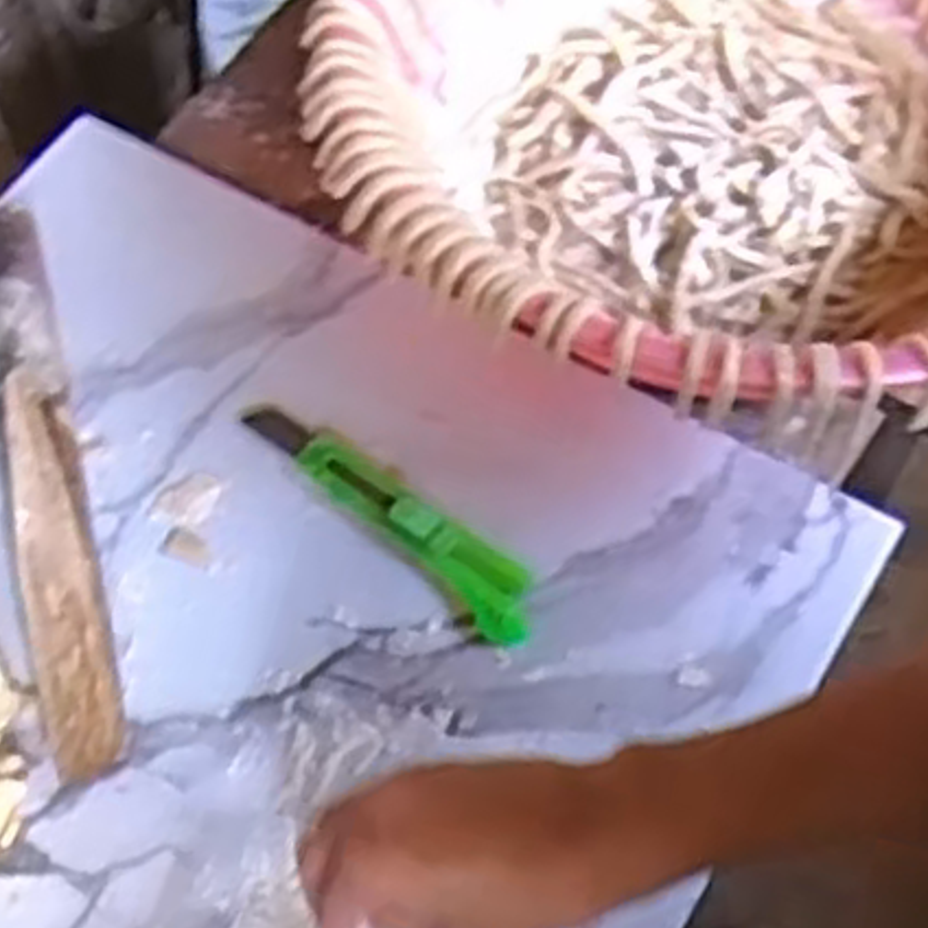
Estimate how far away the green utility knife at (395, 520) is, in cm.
71.9
